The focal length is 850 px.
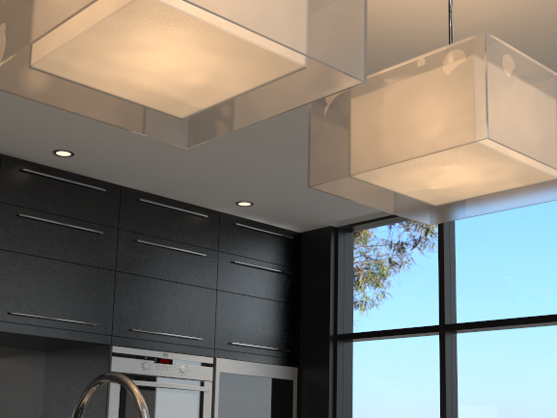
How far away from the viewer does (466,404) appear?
15.1 feet

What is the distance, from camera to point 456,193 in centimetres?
244

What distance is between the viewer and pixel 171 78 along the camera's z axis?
1.72m

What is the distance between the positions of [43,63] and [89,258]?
287 centimetres

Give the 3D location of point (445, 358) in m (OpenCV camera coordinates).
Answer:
(0.91, 0.82, 4.69)

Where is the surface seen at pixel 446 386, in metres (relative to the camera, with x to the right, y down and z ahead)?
(0.91, 0.97, 4.65)

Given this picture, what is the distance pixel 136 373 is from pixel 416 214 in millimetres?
2371

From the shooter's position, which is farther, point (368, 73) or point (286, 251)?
point (286, 251)

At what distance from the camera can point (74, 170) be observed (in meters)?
4.43

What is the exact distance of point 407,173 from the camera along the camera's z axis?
7.46 feet

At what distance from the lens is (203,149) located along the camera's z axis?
4.10 m

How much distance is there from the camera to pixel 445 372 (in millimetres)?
4666

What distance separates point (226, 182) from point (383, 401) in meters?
1.60

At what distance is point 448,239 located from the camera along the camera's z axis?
4.90m

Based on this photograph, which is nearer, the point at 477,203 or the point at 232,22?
the point at 232,22

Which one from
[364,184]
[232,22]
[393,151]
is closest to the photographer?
[232,22]

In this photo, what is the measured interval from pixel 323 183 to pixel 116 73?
814 millimetres

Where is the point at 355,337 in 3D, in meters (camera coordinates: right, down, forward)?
(0.47, 0.78, 5.17)

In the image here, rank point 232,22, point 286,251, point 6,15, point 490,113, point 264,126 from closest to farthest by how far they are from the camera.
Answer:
point 232,22
point 6,15
point 490,113
point 264,126
point 286,251

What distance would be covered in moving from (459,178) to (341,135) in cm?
34

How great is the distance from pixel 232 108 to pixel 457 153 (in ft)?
1.90

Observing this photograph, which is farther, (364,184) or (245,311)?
(245,311)

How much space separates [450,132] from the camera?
2.01 m
